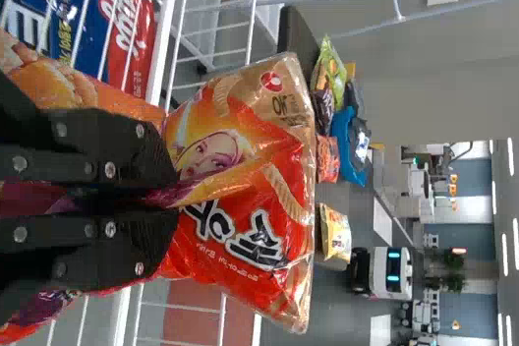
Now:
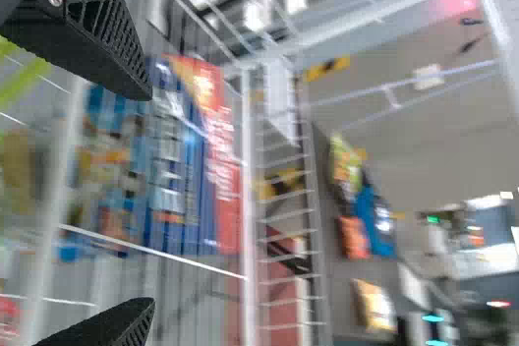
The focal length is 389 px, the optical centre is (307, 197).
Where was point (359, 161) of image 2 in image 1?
[345, 75]
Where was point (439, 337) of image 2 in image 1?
[397, 273]
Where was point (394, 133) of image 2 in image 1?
[392, 50]
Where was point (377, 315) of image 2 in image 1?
[337, 243]
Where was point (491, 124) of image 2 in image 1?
[501, 56]
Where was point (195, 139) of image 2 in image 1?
out of view
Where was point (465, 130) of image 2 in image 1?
[470, 58]
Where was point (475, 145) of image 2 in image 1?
[476, 79]
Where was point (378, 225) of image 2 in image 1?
[356, 150]
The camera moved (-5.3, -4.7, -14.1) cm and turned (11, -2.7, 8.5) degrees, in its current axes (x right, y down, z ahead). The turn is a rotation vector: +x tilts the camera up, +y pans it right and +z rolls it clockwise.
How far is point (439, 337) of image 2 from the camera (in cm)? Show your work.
Match in image 1: (397, 273)
Lens distortion: small
With the camera's turn undone = (397, 273) rotated by (-11, 2.7, -8.5) degrees = (439, 339)
Disparity in y = 339 - 337 = 2 px, too small to triangulate
Depth ≈ 429.2 cm
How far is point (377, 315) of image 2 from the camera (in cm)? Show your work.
Match in image 1: (337, 243)
Lens distortion: small
With the camera's turn undone = (337, 243) rotated by (-11, 2.7, -8.5) degrees = (370, 315)
Disparity in x = 370 - 377 = -7 px, too small to triangulate
Depth ≈ 141.3 cm
